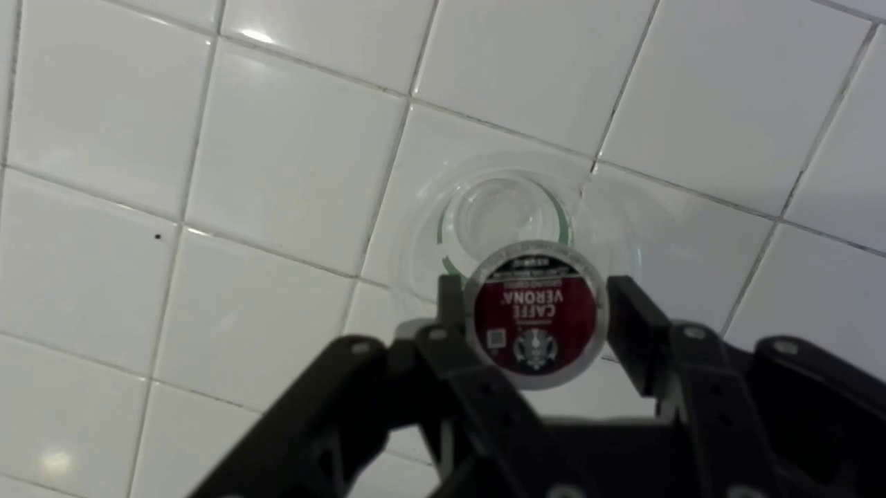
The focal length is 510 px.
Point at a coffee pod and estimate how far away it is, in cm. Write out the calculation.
Position in the image: (534, 315)
Edge pixels: (479, 265), (595, 357)
Size in pixels = √((595 − 479)² + (357 − 265)²) = 148 px
Real size ≈ 4.9 cm
Depth = focal length × real size ÷ size in pixels = 510 × 4.9 ÷ 148 = 16.9 cm
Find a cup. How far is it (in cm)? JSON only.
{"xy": [498, 208], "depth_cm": 30.1}
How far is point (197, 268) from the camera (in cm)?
32.2
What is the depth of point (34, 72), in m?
0.296
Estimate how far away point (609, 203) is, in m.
0.299
